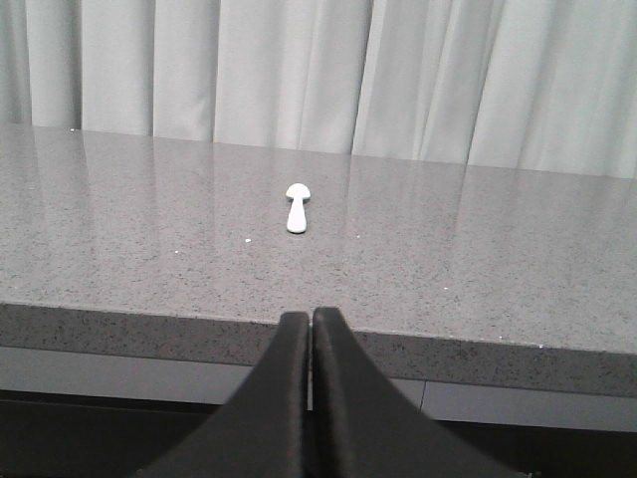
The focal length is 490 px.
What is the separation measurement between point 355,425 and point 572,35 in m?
1.036

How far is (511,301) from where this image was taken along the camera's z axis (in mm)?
437

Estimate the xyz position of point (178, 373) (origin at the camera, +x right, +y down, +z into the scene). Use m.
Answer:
(-0.101, 0.123, 0.395)

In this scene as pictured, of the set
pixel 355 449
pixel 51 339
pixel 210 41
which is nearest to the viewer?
pixel 355 449

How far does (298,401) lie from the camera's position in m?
0.079

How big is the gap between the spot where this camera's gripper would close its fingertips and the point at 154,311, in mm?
280

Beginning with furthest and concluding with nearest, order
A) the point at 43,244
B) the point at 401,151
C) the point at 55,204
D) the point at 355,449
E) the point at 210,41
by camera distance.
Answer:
the point at 401,151 > the point at 210,41 > the point at 55,204 > the point at 43,244 > the point at 355,449

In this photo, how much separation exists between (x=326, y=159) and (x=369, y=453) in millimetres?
853

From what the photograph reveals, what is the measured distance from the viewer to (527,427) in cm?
41.7

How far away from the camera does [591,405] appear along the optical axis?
40.3 centimetres

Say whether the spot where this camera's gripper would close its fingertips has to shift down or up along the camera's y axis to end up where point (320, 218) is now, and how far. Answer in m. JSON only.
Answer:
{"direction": "up", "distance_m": 0.030}

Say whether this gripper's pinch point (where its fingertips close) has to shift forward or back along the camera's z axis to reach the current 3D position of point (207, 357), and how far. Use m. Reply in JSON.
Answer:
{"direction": "forward", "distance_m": 0.263}

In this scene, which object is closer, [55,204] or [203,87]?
[55,204]

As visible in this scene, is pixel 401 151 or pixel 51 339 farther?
pixel 401 151

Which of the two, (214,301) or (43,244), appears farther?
(43,244)

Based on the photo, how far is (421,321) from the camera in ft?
1.286

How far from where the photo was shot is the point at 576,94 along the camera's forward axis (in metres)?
0.945

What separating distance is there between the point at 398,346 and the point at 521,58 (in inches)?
28.48

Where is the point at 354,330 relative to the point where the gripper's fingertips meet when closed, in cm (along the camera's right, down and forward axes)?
(3.6, 5.4, 25.2)

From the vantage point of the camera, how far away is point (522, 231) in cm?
61.7

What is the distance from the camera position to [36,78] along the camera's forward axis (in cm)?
94.9

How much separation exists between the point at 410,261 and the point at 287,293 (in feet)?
0.490

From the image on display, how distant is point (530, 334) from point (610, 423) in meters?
0.115

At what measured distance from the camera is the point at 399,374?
1.267 feet

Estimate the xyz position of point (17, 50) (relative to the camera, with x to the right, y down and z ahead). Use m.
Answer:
(-0.560, -0.326, 0.970)

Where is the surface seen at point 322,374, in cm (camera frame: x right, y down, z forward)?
(0.3, 3.1, 9.8)

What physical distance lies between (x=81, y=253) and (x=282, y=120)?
22.88 inches
